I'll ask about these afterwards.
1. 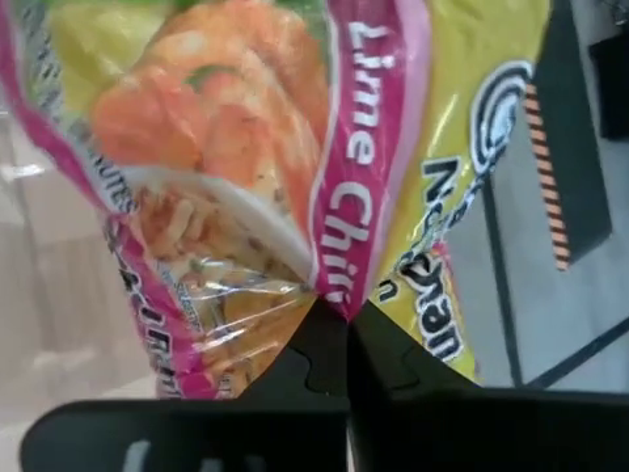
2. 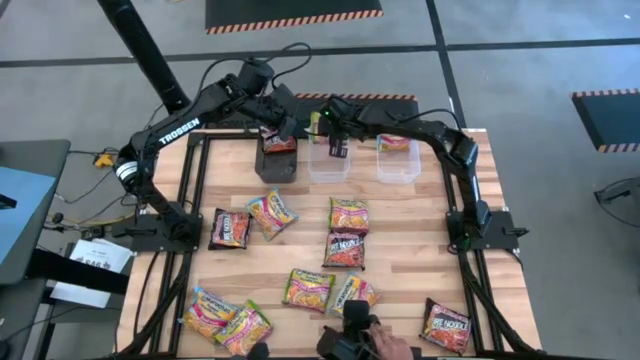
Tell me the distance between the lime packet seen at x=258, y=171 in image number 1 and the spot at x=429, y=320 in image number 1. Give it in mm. 59 millimeters
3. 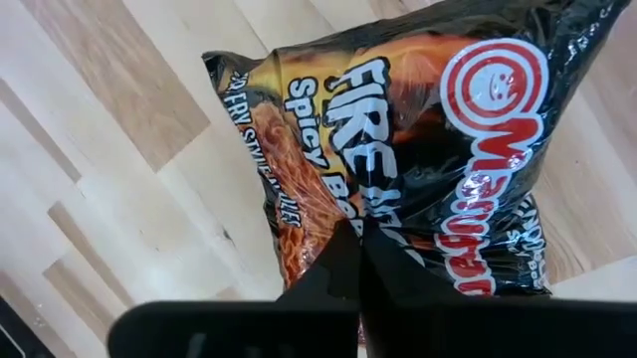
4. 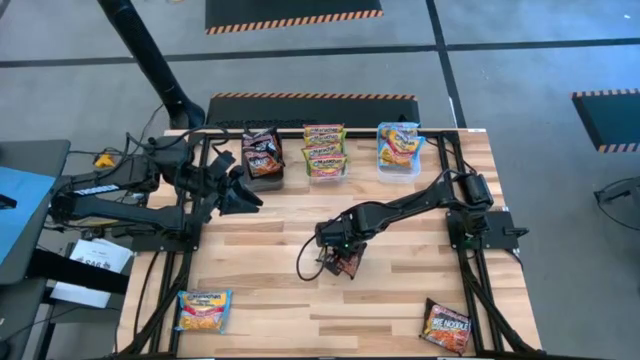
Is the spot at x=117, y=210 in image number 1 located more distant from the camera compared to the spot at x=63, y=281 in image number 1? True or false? false
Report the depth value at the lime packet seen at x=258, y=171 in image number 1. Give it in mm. 81 millimeters
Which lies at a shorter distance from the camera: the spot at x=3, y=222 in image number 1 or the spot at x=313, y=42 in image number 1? the spot at x=313, y=42 in image number 1
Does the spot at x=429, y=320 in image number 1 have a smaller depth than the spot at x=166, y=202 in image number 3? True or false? true
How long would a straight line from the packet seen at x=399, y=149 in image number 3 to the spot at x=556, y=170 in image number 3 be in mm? 74 millimeters
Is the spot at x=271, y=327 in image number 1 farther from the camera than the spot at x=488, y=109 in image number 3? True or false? true
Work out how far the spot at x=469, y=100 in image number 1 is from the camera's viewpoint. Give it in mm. 80 millimeters
